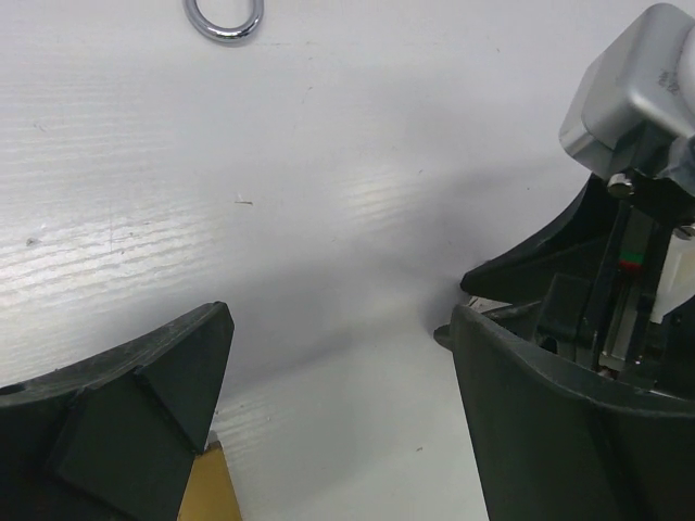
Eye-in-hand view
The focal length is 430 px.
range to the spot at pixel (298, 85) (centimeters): 22.9
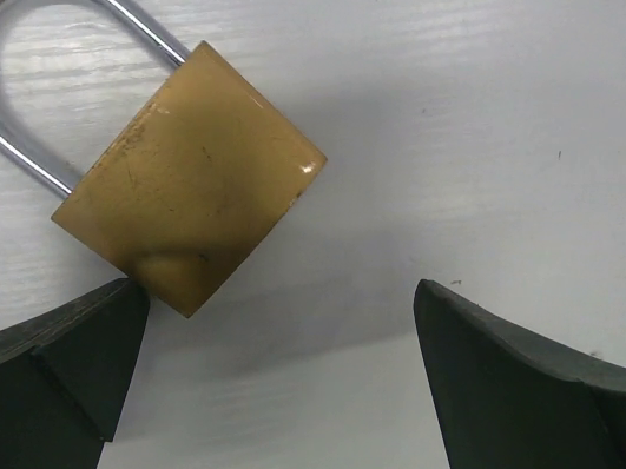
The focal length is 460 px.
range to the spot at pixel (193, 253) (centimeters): 13.0
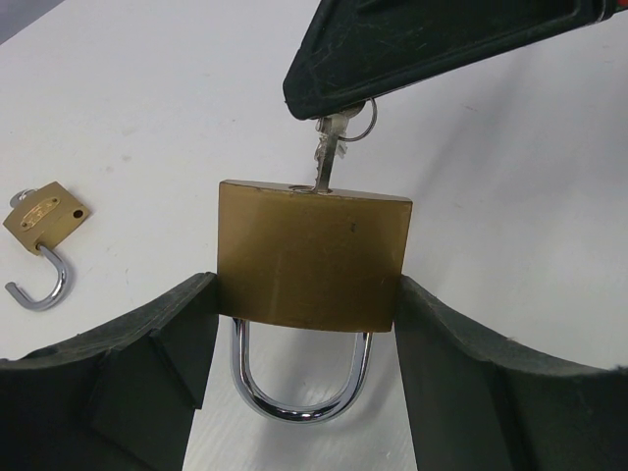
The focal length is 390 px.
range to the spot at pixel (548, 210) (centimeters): 25.0
